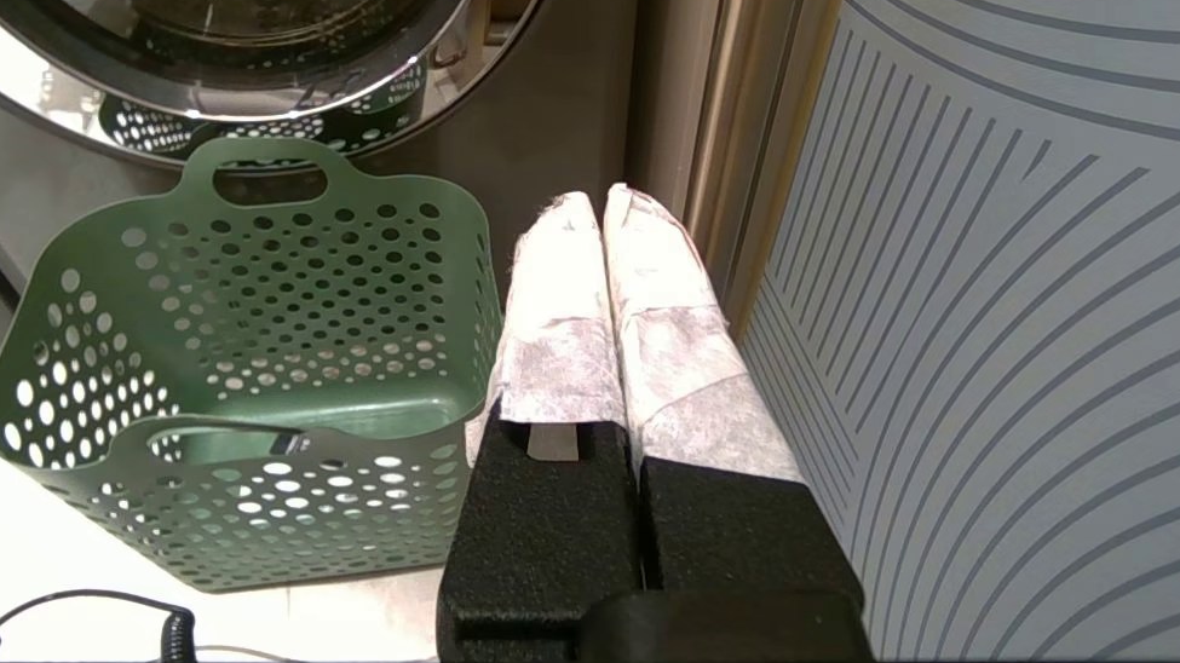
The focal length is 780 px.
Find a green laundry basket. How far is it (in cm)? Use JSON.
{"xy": [234, 392], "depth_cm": 86.4}
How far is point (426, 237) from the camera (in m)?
0.756
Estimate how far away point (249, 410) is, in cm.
88.2
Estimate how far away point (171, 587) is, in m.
0.755
